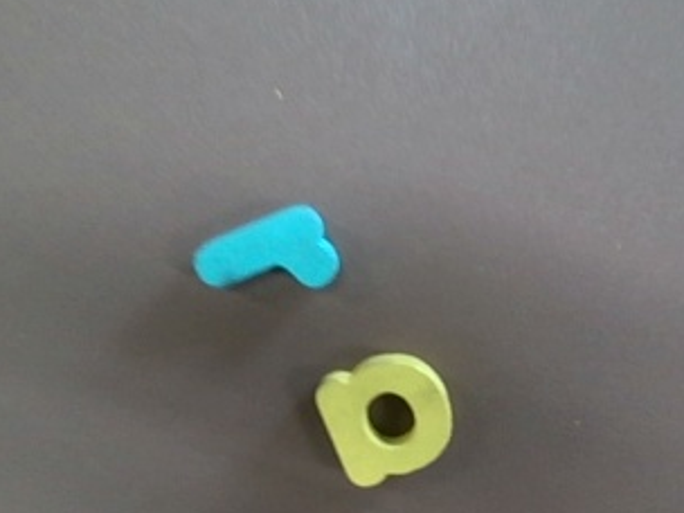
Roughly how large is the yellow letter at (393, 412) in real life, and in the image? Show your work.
Real size ≈ 2.5 cm
Opposite edges: (332, 437), (447, 392)
Size in pixels = √((447 − 332)² + (437 − 392)²) = 123 px
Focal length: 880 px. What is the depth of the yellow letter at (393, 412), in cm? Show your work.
Distance = focal length × real size / size in pixels = 880 × 2.5 / 123 = 17.9 cm
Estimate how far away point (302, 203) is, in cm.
17.4
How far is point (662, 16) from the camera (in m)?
0.168
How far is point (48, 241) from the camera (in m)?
0.174
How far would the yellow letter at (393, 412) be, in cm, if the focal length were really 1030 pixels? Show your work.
Distance = focal length × real size / size in pixels = 1030 × 2.5 / 123 = 20.9 cm
